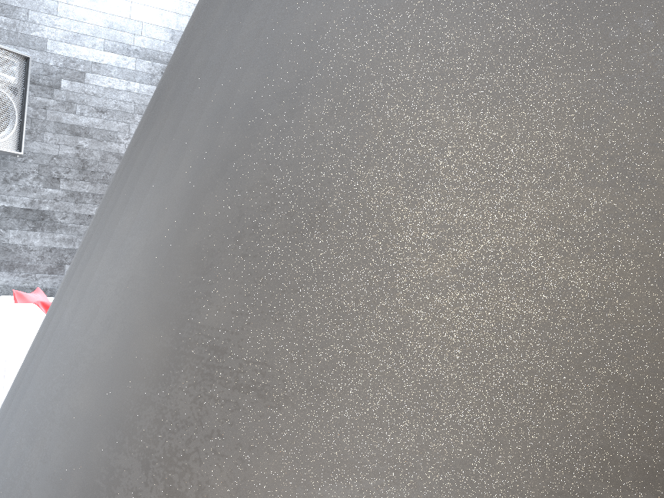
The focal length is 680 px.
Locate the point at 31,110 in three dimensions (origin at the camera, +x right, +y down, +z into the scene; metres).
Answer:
(-2.22, -1.02, 5.03)

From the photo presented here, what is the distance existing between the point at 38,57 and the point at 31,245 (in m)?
1.40

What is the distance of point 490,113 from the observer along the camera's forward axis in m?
0.19

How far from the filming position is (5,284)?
4.97 metres

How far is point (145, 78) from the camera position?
5.43 m

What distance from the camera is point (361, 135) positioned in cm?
22

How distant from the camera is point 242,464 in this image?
191 millimetres

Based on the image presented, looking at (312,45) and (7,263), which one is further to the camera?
(7,263)

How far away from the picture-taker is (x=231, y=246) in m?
0.24

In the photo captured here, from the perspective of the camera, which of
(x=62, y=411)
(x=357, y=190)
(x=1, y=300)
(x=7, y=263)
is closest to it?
(x=357, y=190)

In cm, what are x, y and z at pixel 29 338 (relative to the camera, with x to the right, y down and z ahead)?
(-158, 46, 353)

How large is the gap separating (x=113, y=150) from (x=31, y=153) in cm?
60

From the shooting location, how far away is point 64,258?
5.17 meters

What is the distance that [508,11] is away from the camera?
204mm

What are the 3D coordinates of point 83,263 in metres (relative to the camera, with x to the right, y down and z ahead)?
(-0.13, 0.01, 0.35)

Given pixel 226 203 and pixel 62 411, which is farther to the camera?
pixel 62 411

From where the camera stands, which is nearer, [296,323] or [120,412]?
[296,323]

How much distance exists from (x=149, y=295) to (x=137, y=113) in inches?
215

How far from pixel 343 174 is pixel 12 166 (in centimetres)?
534

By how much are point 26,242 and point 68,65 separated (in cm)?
138

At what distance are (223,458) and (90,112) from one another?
5.48 meters

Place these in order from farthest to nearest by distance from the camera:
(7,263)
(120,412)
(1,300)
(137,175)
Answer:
(7,263)
(1,300)
(137,175)
(120,412)

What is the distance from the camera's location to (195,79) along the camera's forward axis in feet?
1.08
